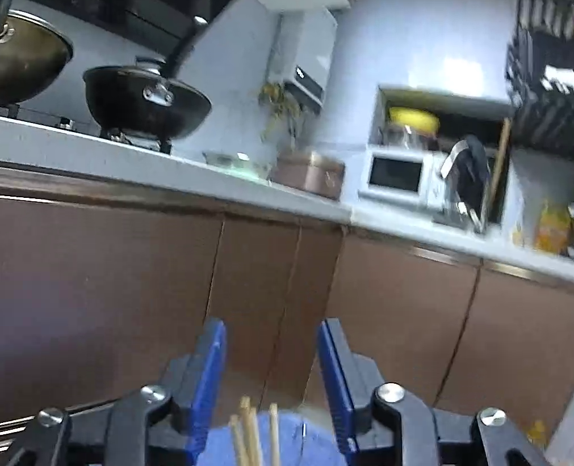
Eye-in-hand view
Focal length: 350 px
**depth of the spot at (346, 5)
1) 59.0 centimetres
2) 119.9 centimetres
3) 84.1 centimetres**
2

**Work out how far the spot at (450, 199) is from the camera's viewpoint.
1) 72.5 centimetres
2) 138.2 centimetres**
2

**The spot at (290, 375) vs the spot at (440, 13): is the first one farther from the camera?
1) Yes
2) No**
2

